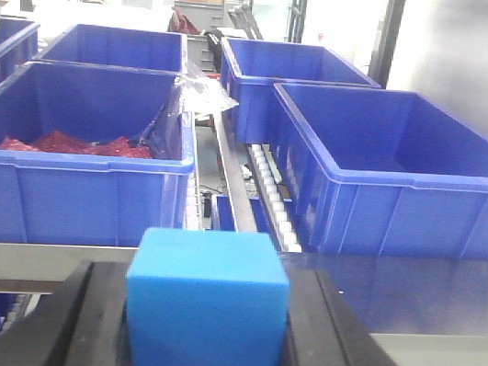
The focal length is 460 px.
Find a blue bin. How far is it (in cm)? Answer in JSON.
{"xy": [389, 177], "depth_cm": 64.5}
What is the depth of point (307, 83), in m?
1.042
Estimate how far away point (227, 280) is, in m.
0.090
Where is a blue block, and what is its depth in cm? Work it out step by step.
Location: (207, 291)
Edge pixels: (128, 319), (284, 328)
Apparent size = sqrt((284 - 128)^2 + (328 - 319)^2) = 156 px
Actual size: about 3.2 cm
Depth = focal length * actual size / apparent size = 460 * 3.2 / 156 = 9.4 cm
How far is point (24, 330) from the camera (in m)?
0.085
